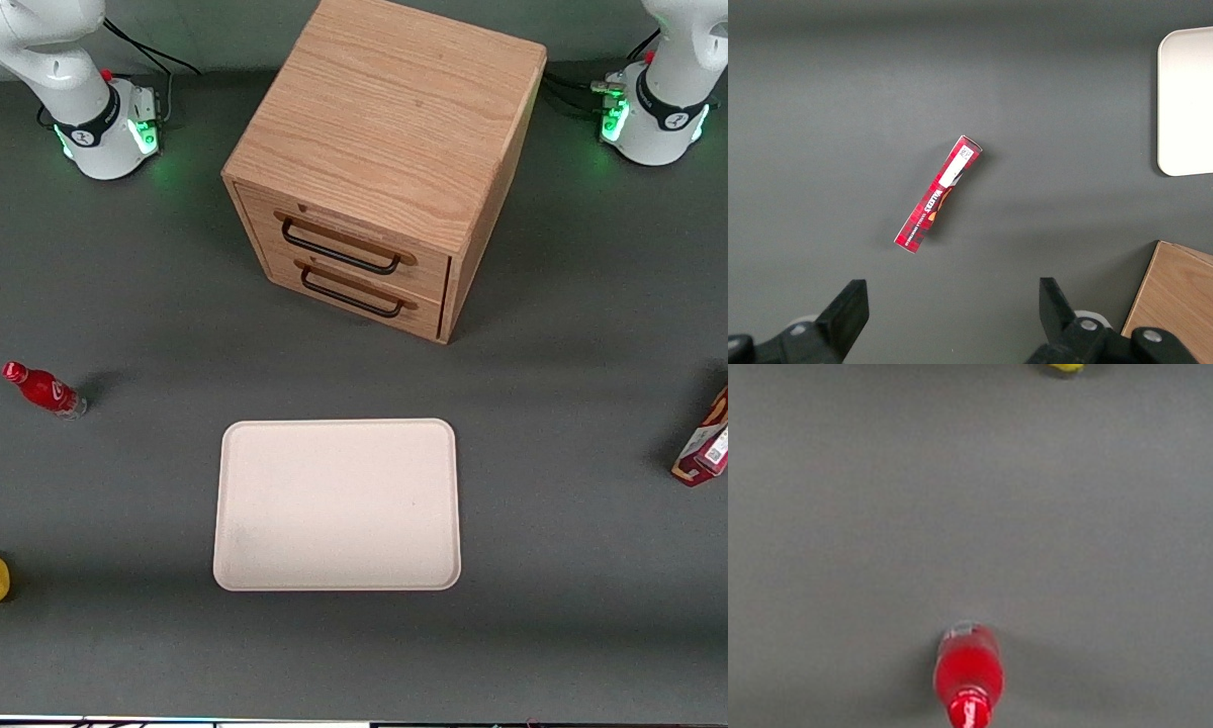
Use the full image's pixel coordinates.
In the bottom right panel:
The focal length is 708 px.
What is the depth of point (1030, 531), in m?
0.625
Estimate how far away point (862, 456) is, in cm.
62.7
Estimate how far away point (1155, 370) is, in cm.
61.4
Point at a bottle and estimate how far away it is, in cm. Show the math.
Position in the image: (968, 679)
Opposite edges: (933, 679), (1003, 679)
Size in the image = 1003 − 933 = 70 px
Actual size ≈ 5.0 cm
Distance from the camera = focal length × actual size / size in the image = 708 × 5.0 / 70 = 50.6 cm
